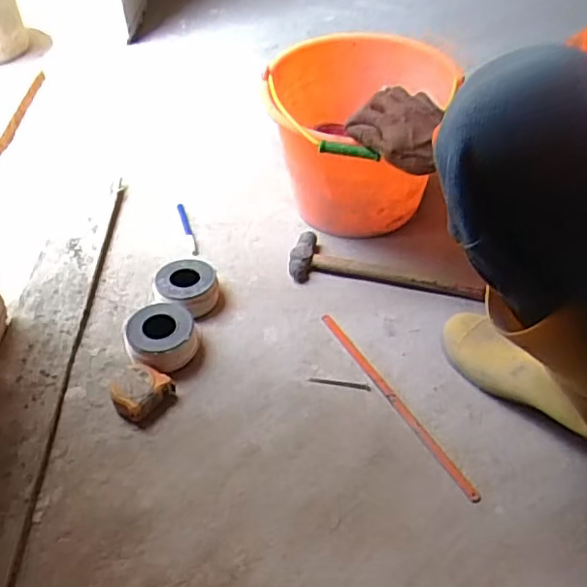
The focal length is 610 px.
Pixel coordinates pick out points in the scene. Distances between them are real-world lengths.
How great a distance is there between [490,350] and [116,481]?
1.481 feet

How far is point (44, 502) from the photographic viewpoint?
2.128 feet

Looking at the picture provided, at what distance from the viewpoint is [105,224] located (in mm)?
947

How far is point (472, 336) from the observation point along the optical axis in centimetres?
73.3

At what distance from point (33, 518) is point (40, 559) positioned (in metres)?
0.045

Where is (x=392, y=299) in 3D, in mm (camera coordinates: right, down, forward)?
(139, 8, 858)

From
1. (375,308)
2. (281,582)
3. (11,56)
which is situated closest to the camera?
(281,582)

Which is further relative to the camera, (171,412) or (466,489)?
(171,412)

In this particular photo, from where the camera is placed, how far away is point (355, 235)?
0.925m

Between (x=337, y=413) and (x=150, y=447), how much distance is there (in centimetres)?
22.1

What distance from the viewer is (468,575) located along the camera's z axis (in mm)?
594

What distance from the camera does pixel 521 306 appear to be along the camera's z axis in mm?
473

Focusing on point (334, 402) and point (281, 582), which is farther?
point (334, 402)

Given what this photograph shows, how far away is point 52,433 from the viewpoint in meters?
0.707

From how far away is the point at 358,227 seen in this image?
0.910 metres

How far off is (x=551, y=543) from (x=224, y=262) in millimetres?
555

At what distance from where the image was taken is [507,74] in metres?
0.380

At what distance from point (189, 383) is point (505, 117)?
517 millimetres

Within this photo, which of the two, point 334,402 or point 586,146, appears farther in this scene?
point 334,402

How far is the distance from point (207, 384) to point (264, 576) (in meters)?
0.243

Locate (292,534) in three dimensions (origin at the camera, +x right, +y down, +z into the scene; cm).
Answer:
(-0.1, 24.8, 62.7)

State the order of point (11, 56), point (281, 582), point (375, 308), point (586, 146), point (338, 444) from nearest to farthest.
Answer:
point (586, 146), point (281, 582), point (338, 444), point (375, 308), point (11, 56)

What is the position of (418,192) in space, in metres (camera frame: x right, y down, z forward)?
(0.182, -0.147, 0.891)
